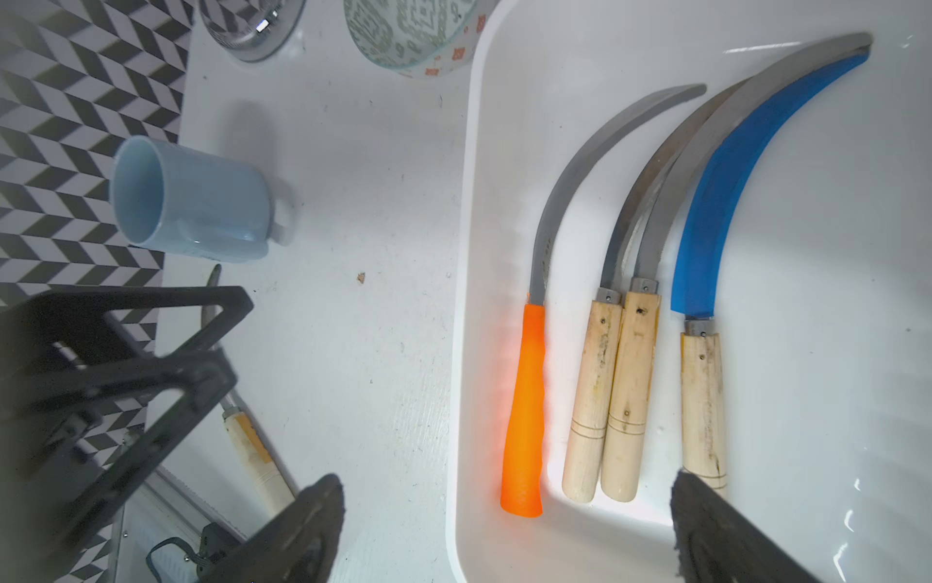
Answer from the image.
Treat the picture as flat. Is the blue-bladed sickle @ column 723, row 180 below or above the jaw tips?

above

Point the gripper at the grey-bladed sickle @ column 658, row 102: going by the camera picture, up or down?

up

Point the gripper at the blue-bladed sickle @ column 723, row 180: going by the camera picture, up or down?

up

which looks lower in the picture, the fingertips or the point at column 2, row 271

the fingertips

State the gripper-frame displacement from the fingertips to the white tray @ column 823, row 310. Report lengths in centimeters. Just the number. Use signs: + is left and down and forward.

[-18.9, -0.2, 10.2]

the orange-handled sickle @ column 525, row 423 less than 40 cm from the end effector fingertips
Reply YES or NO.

YES

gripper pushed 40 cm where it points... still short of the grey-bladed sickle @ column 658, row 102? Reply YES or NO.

NO

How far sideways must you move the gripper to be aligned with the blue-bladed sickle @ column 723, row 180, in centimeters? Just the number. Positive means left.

-13.7

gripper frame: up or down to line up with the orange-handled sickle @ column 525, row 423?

down

